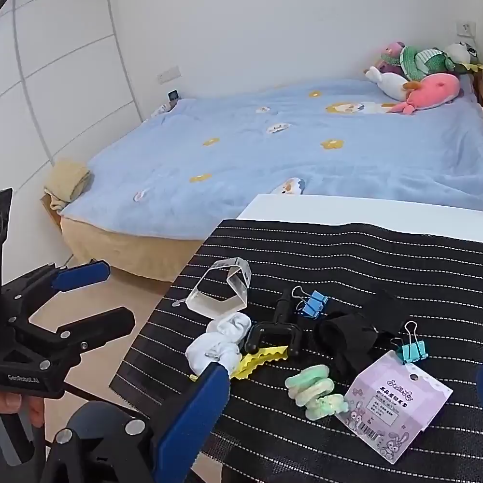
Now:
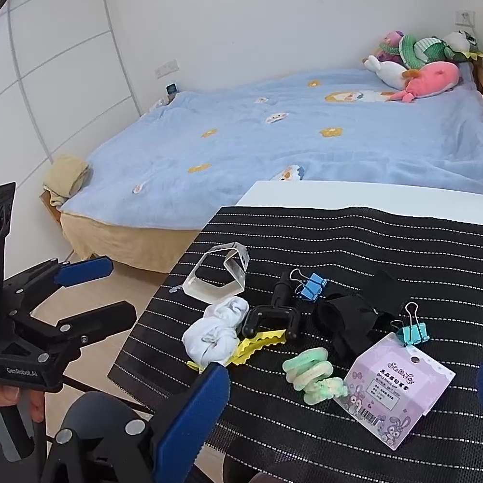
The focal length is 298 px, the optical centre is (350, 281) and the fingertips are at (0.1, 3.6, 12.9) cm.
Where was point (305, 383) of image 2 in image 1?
[307, 400]
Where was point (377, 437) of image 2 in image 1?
[376, 452]
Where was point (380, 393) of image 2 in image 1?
[380, 410]
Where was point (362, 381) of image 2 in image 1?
[362, 397]
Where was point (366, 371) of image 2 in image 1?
[366, 388]
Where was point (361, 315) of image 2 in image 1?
[362, 333]
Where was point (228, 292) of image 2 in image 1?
[230, 307]
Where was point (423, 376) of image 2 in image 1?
[422, 393]
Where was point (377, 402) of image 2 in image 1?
[377, 418]
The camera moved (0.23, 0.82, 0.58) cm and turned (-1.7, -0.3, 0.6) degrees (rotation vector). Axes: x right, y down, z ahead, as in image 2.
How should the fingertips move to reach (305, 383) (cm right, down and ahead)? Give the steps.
In image 1: (307, 400)
Lens distortion: small
Without the rotation = (307, 400) rotated by (1.7, 0.3, -0.6) degrees = (310, 390)
Parallax in y = 390 - 383 = 7 px, too small to triangulate
Estimated depth ≈ 19.8 cm
Right of the camera ≈ -3.2 cm
Down from the camera ≈ 7.1 cm
From the fingertips = (right, down, depth) - fingertips = (-3.2, 7.1, 19.8) - (0.1, 3.6, 12.9) = (-3.3, 3.5, 6.9) cm
Between the fingers? no
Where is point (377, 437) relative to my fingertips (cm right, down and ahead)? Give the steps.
In image 1: (376, 452)
Lens distortion: too large to triangulate
Estimated depth ≈ 19.2 cm
Right of the camera ≈ 1.9 cm
Down from the camera ≈ 11.2 cm
From the fingertips = (right, down, depth) - fingertips = (1.9, 11.2, 19.2) - (0.1, 3.6, 12.9) = (1.8, 7.6, 6.3) cm
Between the fingers? no
